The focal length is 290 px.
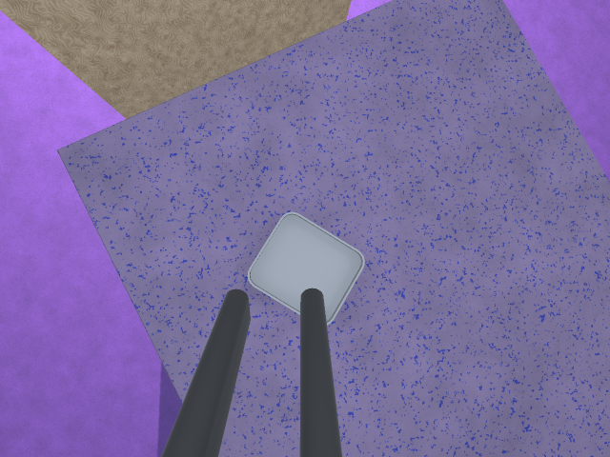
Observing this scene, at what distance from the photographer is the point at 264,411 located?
33.7 cm

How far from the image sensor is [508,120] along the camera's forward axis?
392mm

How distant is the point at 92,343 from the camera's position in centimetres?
96.5

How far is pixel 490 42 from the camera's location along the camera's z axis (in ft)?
1.314

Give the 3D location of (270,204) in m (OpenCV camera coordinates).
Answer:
(-0.043, -0.030, 0.359)

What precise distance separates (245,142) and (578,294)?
466 mm

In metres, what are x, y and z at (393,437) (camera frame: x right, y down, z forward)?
(0.104, 0.246, 0.345)

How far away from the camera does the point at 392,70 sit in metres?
0.386

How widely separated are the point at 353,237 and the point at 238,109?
8.45 inches

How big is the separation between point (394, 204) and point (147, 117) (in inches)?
12.69

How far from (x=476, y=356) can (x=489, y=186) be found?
0.216m

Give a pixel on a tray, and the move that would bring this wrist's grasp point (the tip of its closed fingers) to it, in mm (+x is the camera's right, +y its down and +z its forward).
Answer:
(305, 265), offset (11, 16, 246)

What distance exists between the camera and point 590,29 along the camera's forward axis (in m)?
1.209

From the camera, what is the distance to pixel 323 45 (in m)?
0.383

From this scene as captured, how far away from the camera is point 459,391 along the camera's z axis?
0.355m

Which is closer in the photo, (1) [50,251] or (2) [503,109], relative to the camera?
(2) [503,109]

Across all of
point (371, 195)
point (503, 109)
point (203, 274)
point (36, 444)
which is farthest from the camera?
point (36, 444)

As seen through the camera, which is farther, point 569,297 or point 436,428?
point 569,297
